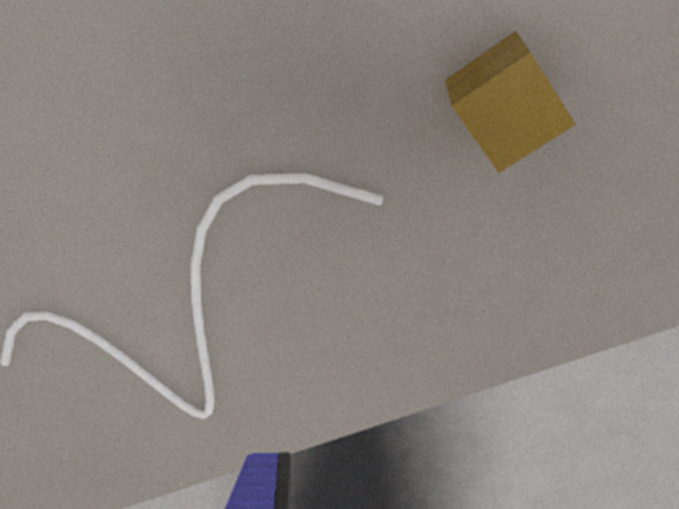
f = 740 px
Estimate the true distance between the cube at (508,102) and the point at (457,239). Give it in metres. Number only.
0.09
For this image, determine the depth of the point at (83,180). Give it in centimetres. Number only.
38
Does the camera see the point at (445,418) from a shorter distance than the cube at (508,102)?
no
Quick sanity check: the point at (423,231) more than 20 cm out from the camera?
yes
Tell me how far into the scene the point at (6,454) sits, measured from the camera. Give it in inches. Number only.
19
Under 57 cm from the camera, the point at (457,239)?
yes
